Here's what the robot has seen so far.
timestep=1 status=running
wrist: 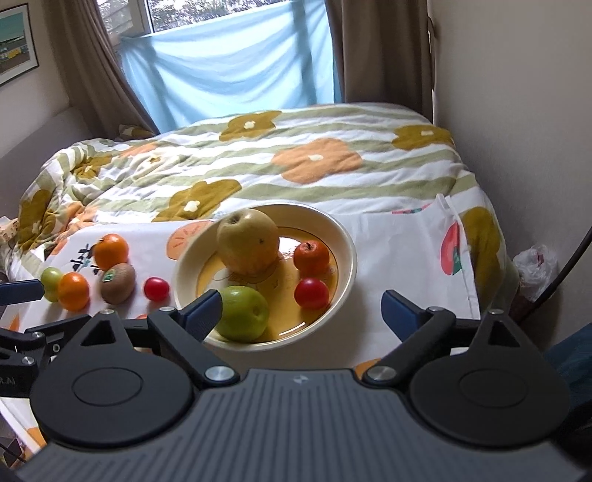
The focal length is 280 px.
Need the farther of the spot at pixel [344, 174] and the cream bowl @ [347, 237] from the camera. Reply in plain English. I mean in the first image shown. The spot at pixel [344, 174] is further away.
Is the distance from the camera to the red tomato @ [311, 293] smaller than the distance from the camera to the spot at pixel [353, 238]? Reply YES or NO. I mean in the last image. YES
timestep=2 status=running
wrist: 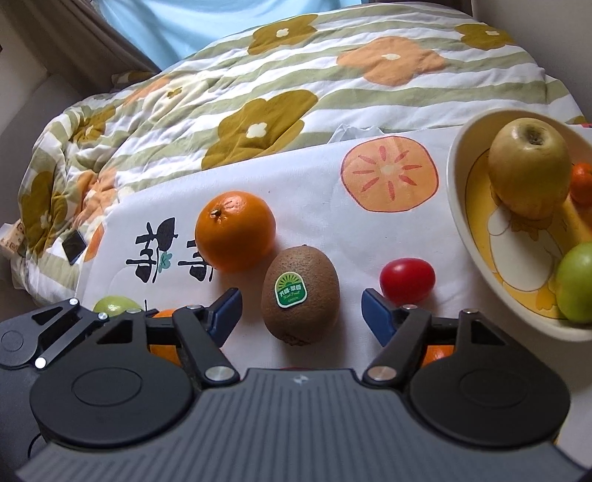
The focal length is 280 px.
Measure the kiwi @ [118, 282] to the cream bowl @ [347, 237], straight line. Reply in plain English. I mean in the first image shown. Roughly 28.8 cm in a straight line.
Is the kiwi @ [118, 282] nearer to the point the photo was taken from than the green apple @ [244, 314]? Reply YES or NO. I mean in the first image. NO
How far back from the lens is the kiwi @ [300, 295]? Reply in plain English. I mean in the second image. About 15.3 cm.
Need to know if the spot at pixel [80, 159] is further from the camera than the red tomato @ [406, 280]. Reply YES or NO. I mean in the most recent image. YES
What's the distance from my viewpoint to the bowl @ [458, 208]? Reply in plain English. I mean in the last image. About 15.1 cm.
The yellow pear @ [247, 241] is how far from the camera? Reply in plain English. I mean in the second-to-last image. The camera is 28.0 cm from the yellow pear @ [247, 241].
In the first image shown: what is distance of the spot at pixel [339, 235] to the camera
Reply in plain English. I'd say 30.3 cm.
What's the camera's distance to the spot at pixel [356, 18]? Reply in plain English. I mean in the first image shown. It's 100.4 cm away.
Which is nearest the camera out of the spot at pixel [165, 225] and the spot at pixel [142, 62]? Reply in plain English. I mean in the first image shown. The spot at pixel [165, 225] is closer to the camera.
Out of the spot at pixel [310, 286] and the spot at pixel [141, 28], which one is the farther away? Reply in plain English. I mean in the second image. The spot at pixel [141, 28], by depth.
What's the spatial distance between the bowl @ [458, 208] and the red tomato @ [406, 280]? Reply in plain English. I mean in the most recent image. Approximately 5.6 cm.
